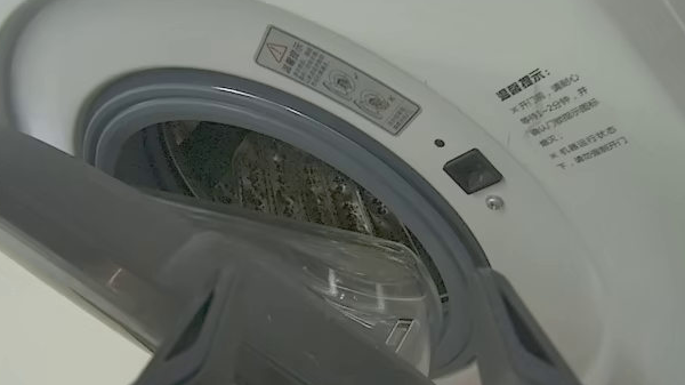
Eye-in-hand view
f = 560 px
The point at column 490, row 81 vs the point at column 77, row 261: is the first one nearer the camera?
Answer: No
Which object lies further away from the lens, the point at column 430, row 181 or the point at column 380, row 366?
Answer: point at column 430, row 181
depth check: the point at column 557, row 21 beyond the point at column 677, row 18?
Answer: No
So how far away from us is the point at column 363, row 7 in this picture? (Unit: metres) Leave out the unit.
Answer: 0.205
